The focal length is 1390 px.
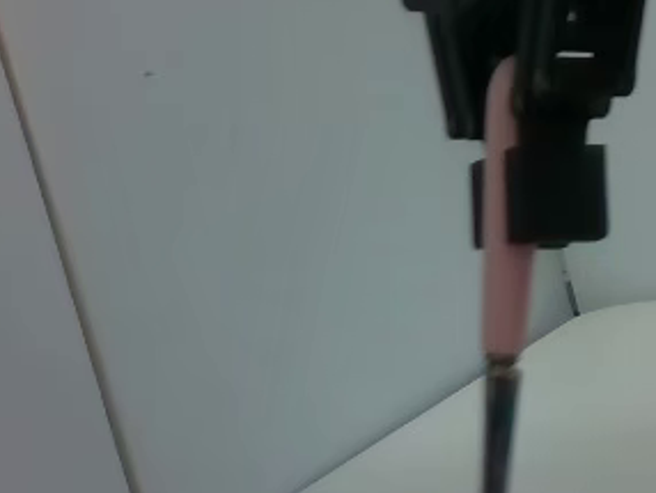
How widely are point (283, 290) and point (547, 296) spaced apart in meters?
0.23

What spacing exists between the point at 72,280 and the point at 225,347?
88 millimetres

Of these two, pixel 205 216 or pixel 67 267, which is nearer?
pixel 67 267

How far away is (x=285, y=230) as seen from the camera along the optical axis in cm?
65.7

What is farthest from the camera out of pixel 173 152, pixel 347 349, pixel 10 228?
pixel 347 349

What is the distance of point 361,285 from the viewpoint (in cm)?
69.4

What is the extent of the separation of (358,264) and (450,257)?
3.09 inches

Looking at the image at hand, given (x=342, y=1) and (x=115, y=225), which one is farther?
(x=342, y=1)

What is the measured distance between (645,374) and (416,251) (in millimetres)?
137

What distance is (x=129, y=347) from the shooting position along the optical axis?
577 millimetres

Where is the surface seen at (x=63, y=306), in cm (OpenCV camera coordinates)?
(-10.4, 2.4, 55.3)

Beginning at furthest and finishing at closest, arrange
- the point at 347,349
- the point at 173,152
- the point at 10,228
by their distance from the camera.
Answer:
1. the point at 347,349
2. the point at 173,152
3. the point at 10,228

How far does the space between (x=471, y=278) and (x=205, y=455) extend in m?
0.22

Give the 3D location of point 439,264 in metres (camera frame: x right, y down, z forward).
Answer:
(0.060, 0.010, 0.746)

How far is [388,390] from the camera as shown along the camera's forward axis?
27.57 inches

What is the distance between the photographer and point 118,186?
58.3 cm

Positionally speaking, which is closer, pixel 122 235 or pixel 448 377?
pixel 122 235

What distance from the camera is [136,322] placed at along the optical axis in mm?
581

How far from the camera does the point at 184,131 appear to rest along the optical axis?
24.24 inches

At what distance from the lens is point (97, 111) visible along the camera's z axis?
1.901 ft

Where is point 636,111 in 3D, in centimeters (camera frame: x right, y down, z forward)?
(17.4, -7.7, 78.8)

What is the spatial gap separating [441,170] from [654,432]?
0.740 ft

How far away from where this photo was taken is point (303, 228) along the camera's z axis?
2.187 ft
